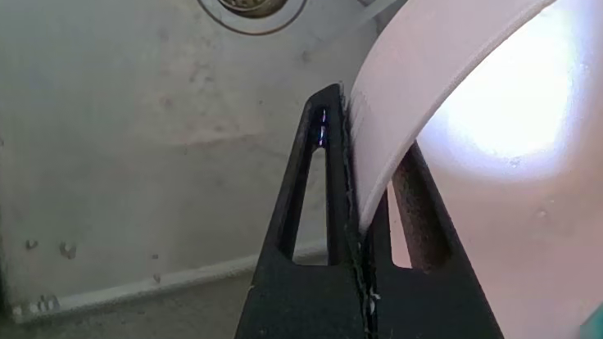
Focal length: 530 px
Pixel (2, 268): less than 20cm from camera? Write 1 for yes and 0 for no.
0
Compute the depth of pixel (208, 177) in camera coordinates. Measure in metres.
It's about 0.484m away.
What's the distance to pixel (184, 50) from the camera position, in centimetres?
Depth: 47.2cm.
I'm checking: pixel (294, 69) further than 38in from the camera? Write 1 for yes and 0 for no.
0
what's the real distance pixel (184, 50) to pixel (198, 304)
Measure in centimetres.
22.0cm or so.
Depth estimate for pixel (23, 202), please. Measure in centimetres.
42.3cm, roughly.
